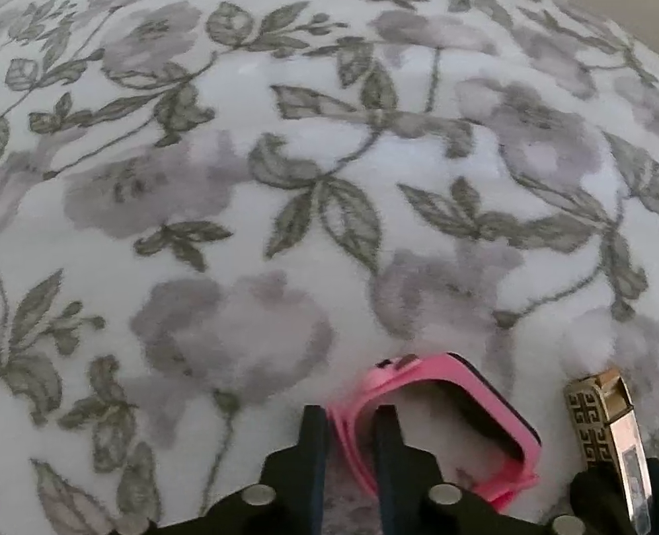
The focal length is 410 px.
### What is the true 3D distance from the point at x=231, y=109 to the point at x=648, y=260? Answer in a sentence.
The segment joining the point at x=231, y=109 and the point at x=648, y=260 has a length of 20.1 cm.

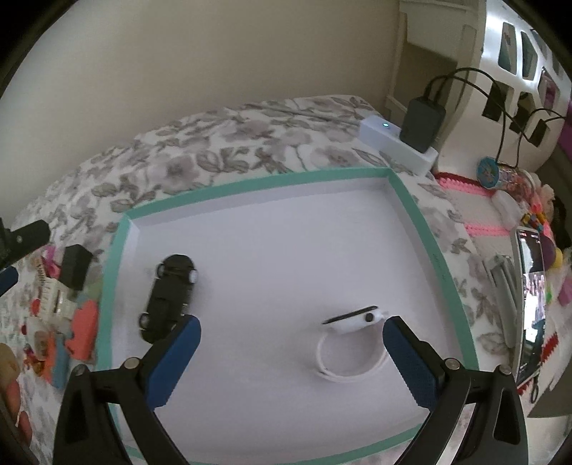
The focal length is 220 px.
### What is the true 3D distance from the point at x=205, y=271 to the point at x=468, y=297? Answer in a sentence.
The segment joining the point at x=205, y=271 and the point at x=468, y=297 has a length of 24.6 cm.

